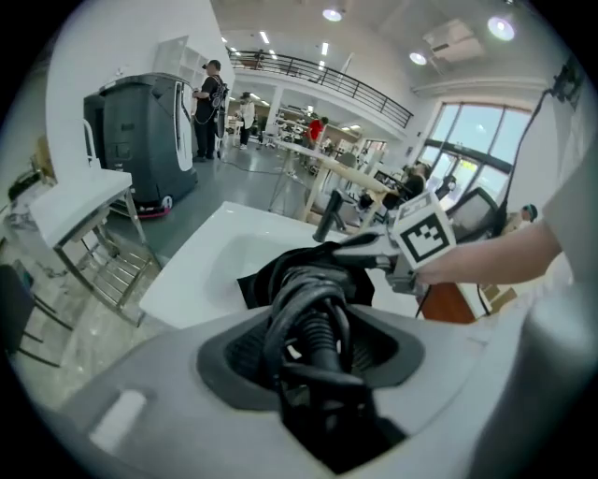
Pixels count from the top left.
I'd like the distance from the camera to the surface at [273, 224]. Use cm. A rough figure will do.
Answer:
46 cm
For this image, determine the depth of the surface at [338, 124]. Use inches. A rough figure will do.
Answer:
185 in
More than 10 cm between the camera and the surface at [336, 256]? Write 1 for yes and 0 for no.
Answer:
1
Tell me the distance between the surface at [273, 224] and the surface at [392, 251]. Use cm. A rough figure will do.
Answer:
37 cm
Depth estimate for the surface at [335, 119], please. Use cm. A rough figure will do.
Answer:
450 cm
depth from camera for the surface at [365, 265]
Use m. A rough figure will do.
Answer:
0.23 m
